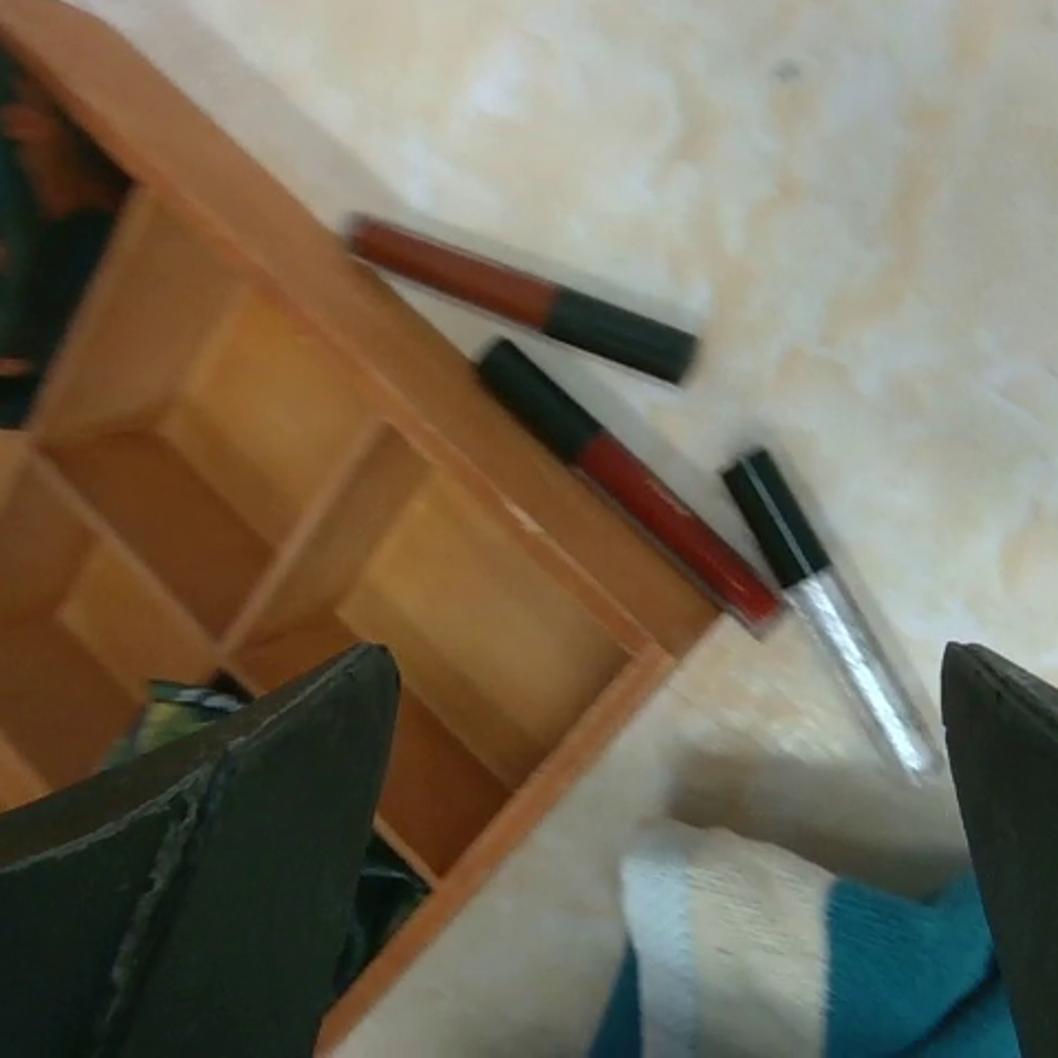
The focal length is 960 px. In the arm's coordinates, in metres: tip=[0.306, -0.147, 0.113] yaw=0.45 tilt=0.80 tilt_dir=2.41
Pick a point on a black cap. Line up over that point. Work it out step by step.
Black cap: pixel (754, 483)
Going straight down, the gripper lands at: (792, 561)
Error right in the picture ≈ -0.009 m
Error up in the picture ≈ 0.018 m
Picture right, in the arm's axes = (cos(yaw), sin(yaw)) = (cos(0.45), sin(0.45)) = (0.900, 0.435)
Picture up, in the arm's axes = (-sin(yaw), cos(yaw)) = (-0.435, 0.900)
Move = error right * picture right + error up * picture up = -0.009 * (0.900, 0.435) + 0.018 * (-0.435, 0.900) = (-0.016, 0.012) m
New position = tip + move = (0.306, -0.147) + (-0.016, 0.012) = (0.290, -0.135) m
Distance to move = sqrt((-0.016)^2 + 0.012^2) = 0.02000 m
Lined up to begin with (within 0.02 m)? 0.02000 >= 0.02, so no
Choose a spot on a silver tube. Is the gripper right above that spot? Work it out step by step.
Silver tube: pixel (821, 596)
Going straight down, the gripper lands at: (792, 561)
Error right in the picture ≈ 0.007 m
Error up in the picture ≈ -0.009 m
Picture right, in the arm's axes = (cos(yaw), sin(yaw)) = (cos(0.45), sin(0.45)) = (0.900, 0.435)
Picture up, in the arm's axes = (-sin(yaw), cos(yaw)) = (-0.435, 0.900)
Move = error right * picture right + error up * picture up = 0.007 * (0.900, 0.435) + (-0.009) * (-0.435, 0.900) = (0.010, -0.005) m
New position = tip + move = (0.306, -0.147) + (0.010, -0.005) = (0.316, -0.152) m
Distance to move = sqrt(0.010^2 + (-0.005)^2) = 0.011 m
Lined up (within 0.02 m)? 0.011 < 0.02, so yes
